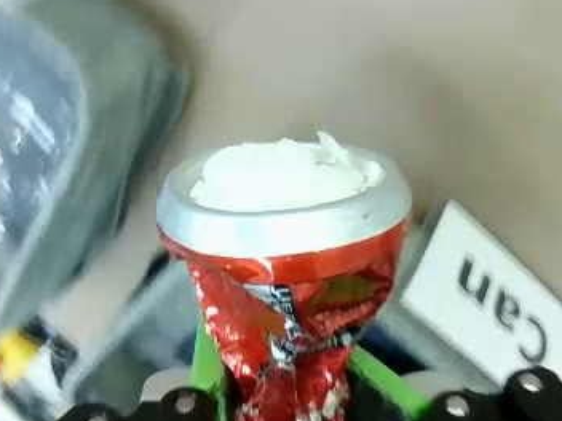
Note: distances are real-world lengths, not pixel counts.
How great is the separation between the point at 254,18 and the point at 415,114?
0.095 meters

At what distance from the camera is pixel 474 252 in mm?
280

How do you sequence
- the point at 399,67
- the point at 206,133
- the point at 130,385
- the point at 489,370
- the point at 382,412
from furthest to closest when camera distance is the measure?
the point at 130,385, the point at 206,133, the point at 399,67, the point at 489,370, the point at 382,412

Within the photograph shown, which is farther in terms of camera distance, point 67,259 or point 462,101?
point 67,259

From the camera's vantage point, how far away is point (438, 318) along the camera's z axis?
0.810 ft

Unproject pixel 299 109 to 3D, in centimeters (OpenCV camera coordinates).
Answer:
(1.0, -5.3, 29.9)

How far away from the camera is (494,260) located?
0.284 metres

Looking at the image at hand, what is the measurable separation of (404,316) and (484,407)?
139 millimetres

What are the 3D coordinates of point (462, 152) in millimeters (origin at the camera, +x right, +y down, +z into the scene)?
(92, -29, 283)

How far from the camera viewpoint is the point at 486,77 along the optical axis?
263 millimetres

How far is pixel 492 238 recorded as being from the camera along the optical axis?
0.294 meters

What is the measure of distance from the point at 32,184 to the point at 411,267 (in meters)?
0.244

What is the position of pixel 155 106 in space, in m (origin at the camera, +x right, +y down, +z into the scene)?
(-0.065, -0.054, 0.292)

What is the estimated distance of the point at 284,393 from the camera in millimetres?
114

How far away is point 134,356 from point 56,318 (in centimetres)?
8.7

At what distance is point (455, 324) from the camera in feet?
0.819

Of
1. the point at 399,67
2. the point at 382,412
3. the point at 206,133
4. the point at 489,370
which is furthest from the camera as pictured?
the point at 206,133

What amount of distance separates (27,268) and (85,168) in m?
0.068

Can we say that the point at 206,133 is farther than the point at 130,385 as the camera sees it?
No

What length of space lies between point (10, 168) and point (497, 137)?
0.298m

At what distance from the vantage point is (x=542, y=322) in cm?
27.9

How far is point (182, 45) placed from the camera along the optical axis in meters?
0.302
